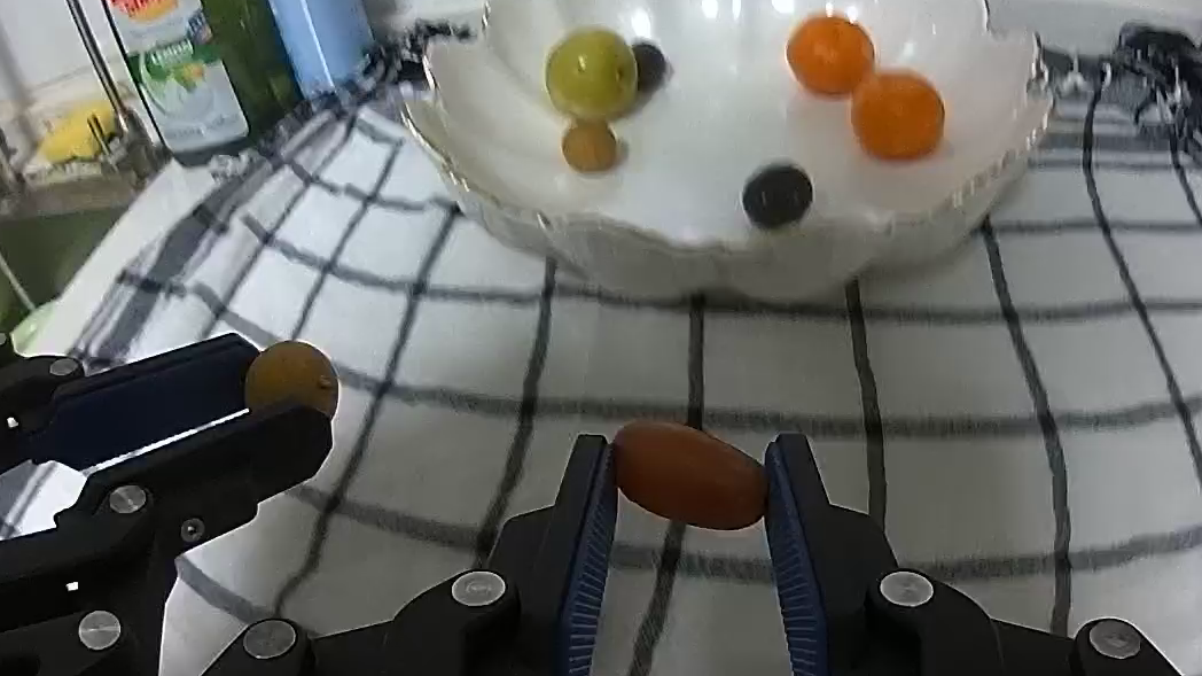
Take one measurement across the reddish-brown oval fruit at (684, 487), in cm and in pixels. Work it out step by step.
Physical size ≈ 1.7 cm
Edge pixels: (674, 521), (703, 432)
Size in pixels = sqrt((703 - 674)^2 + (521 - 432)^2) = 94 px
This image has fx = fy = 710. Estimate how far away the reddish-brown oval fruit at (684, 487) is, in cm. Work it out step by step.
Depth = focal length * physical size / size in pixels = 710 * 1.7 / 94 = 12.8 cm
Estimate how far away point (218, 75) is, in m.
0.367
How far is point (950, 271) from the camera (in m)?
0.281
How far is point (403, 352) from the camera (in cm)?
26.9
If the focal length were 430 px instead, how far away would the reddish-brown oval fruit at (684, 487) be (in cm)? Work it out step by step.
Depth = focal length * physical size / size in pixels = 430 * 1.7 / 94 = 7.8 cm
